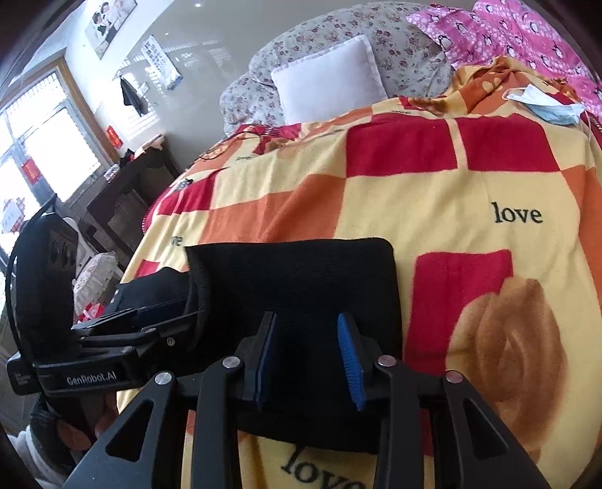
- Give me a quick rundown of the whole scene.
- A folded black garment or cloth lies on a red, orange and yellow patterned blanket, with gripper fingers in the foreground. Behind it are a white pillow, grey floral fabric and pink bedding. There's a bright window on the left and a shiny tiled wall at the back.
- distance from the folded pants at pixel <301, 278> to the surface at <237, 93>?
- Approximately 43.1 in.
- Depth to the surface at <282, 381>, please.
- Approximately 4.7 in.
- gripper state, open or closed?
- Open
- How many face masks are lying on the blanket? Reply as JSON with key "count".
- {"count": 1}
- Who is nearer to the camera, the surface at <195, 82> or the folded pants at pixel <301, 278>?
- The folded pants at pixel <301, 278>.
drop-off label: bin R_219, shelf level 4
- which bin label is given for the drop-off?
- R_219
